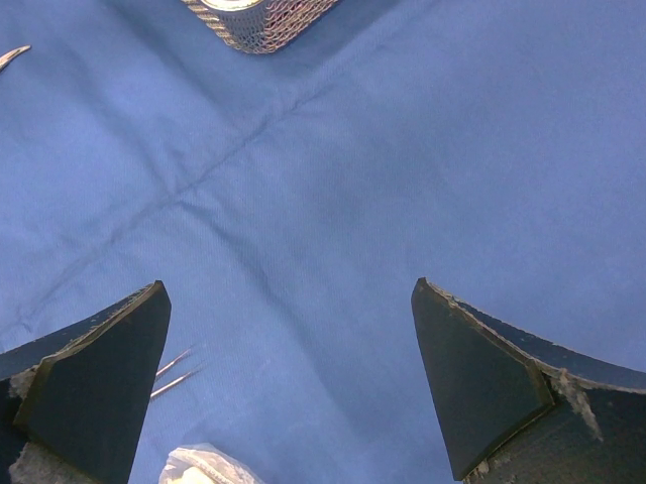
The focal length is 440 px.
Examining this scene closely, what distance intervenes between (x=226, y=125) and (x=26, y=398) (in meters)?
0.238

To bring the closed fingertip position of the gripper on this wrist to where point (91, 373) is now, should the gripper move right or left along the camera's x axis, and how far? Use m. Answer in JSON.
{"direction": "left", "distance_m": 0.037}

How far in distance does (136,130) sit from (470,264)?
9.05 inches

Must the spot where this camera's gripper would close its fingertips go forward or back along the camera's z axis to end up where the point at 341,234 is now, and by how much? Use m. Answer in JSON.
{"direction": "forward", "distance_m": 0.121}

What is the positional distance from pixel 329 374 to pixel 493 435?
0.569 ft

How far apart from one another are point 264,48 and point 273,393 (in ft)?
0.706

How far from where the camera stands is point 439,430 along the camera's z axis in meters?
0.253

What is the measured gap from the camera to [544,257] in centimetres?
26.7

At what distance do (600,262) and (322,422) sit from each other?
188mm

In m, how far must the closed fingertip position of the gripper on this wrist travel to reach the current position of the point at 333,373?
0.126

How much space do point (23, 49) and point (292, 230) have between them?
0.233 m

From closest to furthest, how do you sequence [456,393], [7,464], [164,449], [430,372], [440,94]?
[7,464]
[456,393]
[430,372]
[164,449]
[440,94]

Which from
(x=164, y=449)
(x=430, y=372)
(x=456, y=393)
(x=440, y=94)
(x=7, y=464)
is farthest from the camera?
(x=440, y=94)

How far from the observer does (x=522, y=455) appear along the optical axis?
8.1 cm

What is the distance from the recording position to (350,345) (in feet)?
0.855

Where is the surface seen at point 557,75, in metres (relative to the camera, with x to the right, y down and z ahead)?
(0.147, -0.105, 0.283)

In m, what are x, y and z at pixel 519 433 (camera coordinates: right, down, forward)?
(0.036, 0.035, 0.082)

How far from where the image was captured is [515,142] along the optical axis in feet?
0.909

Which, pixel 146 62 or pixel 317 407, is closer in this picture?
pixel 317 407

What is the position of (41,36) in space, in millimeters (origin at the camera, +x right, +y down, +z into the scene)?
(-199, -146, 294)

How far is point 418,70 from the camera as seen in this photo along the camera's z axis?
11.23 inches

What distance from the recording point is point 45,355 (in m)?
0.081

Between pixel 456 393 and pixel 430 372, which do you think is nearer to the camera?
pixel 456 393

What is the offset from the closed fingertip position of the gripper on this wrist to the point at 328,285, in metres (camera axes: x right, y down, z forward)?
(0.015, 0.009, 0.117)

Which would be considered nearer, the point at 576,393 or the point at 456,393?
the point at 576,393

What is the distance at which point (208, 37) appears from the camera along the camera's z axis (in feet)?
0.955

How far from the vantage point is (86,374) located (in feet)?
0.286
